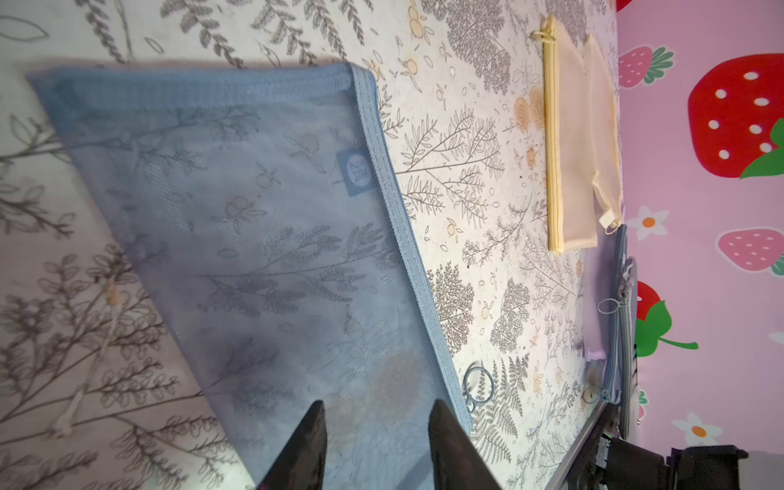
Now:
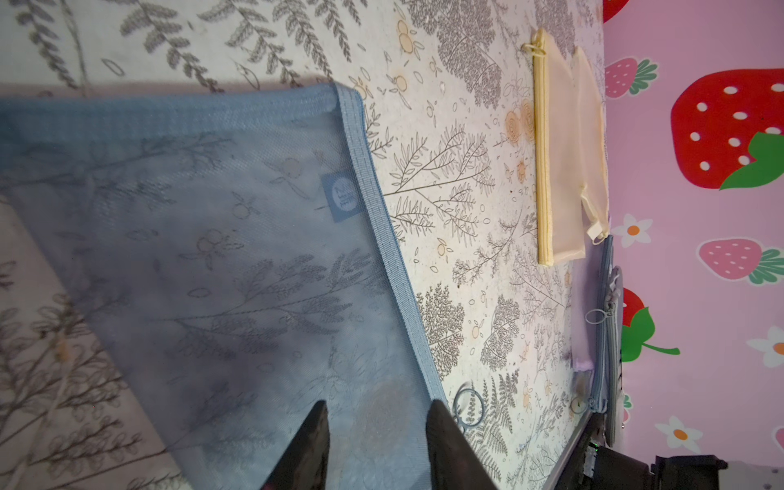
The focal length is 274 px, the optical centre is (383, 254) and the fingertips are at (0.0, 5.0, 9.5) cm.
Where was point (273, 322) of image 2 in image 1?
[293, 286]
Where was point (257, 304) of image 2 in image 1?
[279, 268]
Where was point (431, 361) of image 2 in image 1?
[442, 337]
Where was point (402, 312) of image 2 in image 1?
[413, 285]
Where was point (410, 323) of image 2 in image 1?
[421, 297]
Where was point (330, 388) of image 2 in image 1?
[345, 353]
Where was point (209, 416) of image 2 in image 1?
[236, 368]
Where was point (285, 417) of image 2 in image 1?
[304, 376]
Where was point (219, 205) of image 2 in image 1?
[245, 174]
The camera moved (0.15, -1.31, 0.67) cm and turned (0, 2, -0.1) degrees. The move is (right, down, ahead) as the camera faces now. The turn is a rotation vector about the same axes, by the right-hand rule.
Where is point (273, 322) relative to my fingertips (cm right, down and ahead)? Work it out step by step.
In image 1: (293, 286)
Lens distortion: small
With the camera's turn undone = (293, 286) rotated by (0, -2, 0.1) degrees = (282, 286)
Disparity in y = 286 - 322 = -36 px
Pixels from centre = 286 - 254 = 32 px
Depth = (focal length * move down - pixels from centre * move ahead) / disparity = (274 * (-1.31) - 32 * 0.67) / (-36) = (-358.94 - 21.44) / (-36) = -380.38 / (-36) = 10.6 cm
Right of the camera = (x - centre x) * depth / focal length = (273 - 383) * 10.6 / 274 = -4.3 cm
Down from the camera = (y - centre y) * depth / focal length = (322 - 254) * 10.6 / 274 = 2.6 cm
From the fingertips = (right, down, depth) - fingertips = (-4.3, 2.6, 10.6) - (0.0, 5.0, 9.5) = (-4.3, -2.4, 1.1) cm
Is that point where the fingertips would close? no
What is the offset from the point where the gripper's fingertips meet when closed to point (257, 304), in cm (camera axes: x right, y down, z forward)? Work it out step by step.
In image 1: (279, 268)
Lens distortion: small
With the camera's turn undone = (279, 268) rotated by (0, -2, 0.1) degrees = (268, 268)
Disparity in y = 268 - 304 = -36 px
Pixels from centre = 268 - 254 = 14 px
Depth = (focal length * move down - pixels from centre * move ahead) / disparity = (274 * (-1.31) - 14 * 0.67) / (-36) = (-358.94 - 9.38) / (-36) = -368.32 / (-36) = 10.2 cm
Right of the camera = (x - centre x) * depth / focal length = (257 - 383) * 10.2 / 274 = -4.7 cm
Down from the camera = (y - centre y) * depth / focal length = (304 - 254) * 10.2 / 274 = 1.9 cm
From the fingertips = (right, down, depth) - fingertips = (-4.7, 1.9, 10.2) - (0.0, 5.0, 9.5) = (-4.7, -3.1, 0.7) cm
Is that point where the fingertips would close? no
